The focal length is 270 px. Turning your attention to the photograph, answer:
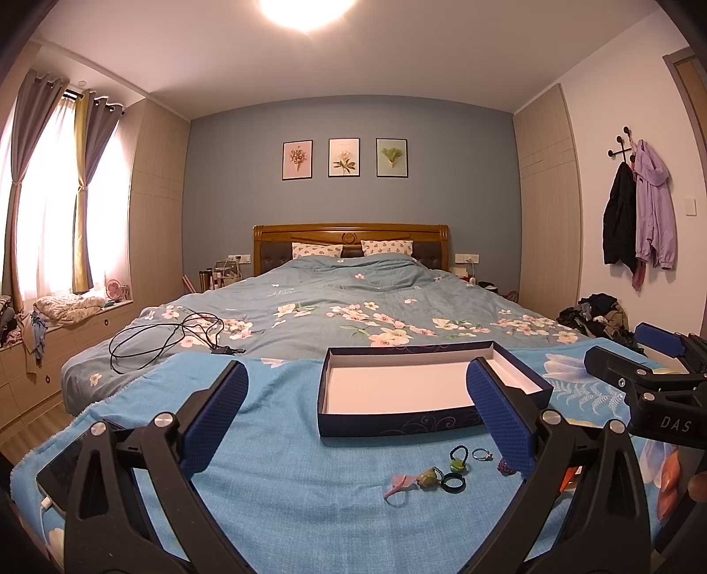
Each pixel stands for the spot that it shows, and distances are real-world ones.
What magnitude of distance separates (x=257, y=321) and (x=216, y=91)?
7.801ft

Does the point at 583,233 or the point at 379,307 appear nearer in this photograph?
the point at 379,307

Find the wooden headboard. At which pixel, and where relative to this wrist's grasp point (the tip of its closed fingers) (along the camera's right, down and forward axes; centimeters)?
(351, 236), offset (-4.4, -46.2, 227.8)

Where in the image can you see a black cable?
[168,338]

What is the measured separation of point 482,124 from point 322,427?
3043 mm

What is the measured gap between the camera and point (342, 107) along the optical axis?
229.5cm

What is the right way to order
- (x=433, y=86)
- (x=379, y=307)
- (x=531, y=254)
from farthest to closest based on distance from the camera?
1. (x=531, y=254)
2. (x=433, y=86)
3. (x=379, y=307)

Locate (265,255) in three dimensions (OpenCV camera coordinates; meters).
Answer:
(-0.848, -0.270, 2.432)

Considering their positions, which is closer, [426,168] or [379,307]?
[379,307]

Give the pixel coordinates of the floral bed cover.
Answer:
[354, 300]

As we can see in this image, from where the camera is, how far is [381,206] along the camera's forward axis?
2.450m

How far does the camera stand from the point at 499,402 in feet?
0.256

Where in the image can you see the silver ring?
(482, 454)

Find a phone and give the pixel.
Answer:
(62, 473)

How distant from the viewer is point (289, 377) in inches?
15.23

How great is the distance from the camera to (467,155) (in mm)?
2340

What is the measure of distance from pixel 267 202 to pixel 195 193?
892 mm

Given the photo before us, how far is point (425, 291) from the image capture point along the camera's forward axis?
147.4 centimetres

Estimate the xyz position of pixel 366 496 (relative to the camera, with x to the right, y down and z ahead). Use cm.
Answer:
(0.8, 17.8, 17.7)

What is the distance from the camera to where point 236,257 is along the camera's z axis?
2.533 metres

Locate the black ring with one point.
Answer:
[454, 482]

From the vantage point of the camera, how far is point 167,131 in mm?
1965

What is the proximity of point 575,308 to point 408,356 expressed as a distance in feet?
5.551
